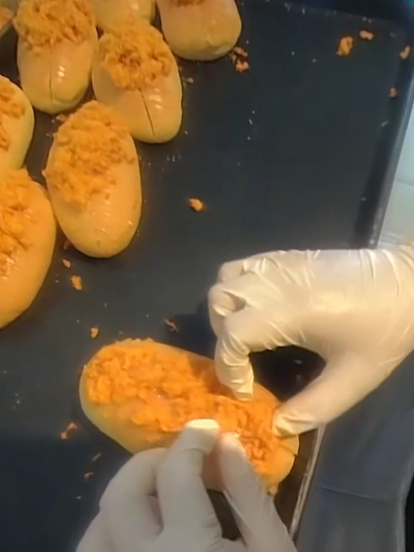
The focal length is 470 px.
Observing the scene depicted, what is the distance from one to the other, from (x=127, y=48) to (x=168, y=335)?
0.840ft

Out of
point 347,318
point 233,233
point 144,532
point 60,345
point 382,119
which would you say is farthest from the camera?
point 382,119

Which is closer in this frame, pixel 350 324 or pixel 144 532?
pixel 144 532

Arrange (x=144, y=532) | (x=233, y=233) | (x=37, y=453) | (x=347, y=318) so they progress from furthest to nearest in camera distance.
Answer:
(x=233, y=233), (x=37, y=453), (x=347, y=318), (x=144, y=532)

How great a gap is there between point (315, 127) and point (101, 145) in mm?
204

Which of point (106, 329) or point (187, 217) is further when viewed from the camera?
point (187, 217)

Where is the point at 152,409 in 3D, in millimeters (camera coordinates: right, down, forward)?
(-32, 79, 278)

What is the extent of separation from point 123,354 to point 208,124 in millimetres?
263

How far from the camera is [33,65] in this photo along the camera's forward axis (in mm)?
443

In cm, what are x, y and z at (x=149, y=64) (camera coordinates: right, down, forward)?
(-5.1, -18.8, 42.4)

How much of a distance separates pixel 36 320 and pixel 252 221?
19.7 centimetres

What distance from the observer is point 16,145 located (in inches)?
16.17

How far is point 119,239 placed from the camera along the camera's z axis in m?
0.372

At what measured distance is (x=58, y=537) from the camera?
291 mm

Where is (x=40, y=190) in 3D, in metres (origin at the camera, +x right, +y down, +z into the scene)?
(-0.135, -0.069, 0.380)

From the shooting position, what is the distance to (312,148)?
0.437 m

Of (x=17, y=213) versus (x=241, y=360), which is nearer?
(x=241, y=360)

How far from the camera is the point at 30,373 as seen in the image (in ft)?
1.129

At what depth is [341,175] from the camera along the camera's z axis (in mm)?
423

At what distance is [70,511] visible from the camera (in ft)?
0.982

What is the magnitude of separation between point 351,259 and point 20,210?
0.784ft

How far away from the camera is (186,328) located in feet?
1.169

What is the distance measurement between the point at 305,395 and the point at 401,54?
1.301 ft
